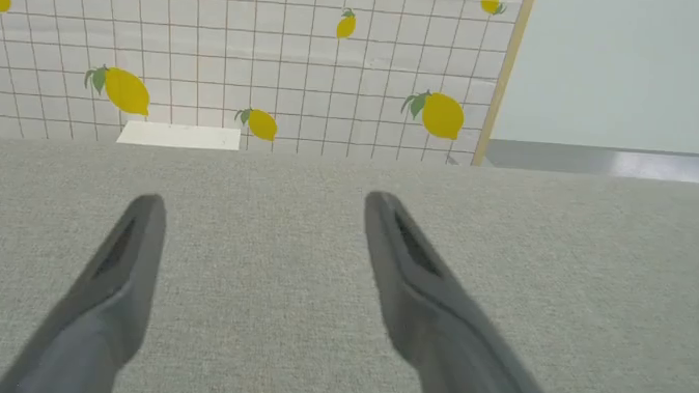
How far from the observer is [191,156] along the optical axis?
41.6 cm

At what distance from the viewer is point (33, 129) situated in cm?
86.5

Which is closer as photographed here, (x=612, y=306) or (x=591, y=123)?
(x=612, y=306)

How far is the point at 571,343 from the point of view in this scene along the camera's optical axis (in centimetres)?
30.4

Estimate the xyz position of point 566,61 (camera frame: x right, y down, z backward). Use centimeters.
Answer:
(44.1, -28.2, -115.2)

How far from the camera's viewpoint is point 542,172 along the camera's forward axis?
487 millimetres

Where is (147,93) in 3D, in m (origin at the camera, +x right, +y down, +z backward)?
(-0.362, -0.187, -0.870)

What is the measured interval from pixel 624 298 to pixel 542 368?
96 mm

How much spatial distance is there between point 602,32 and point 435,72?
0.426 meters

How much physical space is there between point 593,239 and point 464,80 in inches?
23.21

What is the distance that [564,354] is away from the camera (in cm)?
29.6

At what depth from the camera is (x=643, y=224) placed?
17.15 inches

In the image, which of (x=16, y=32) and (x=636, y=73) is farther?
(x=636, y=73)

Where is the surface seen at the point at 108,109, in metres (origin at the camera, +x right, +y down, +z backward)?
(-0.442, -0.162, -0.876)

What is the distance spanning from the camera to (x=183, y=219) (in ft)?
1.104

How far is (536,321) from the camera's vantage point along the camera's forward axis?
0.314 metres

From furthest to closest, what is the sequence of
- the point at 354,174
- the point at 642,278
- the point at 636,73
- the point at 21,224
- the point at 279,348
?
the point at 636,73 → the point at 354,174 → the point at 642,278 → the point at 21,224 → the point at 279,348

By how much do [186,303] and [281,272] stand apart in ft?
0.204

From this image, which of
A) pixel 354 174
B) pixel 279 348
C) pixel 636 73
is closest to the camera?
pixel 279 348

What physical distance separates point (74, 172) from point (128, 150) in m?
0.054

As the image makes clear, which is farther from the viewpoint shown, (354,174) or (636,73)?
(636,73)

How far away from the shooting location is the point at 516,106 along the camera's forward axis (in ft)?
3.913

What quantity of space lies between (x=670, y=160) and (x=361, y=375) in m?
1.303
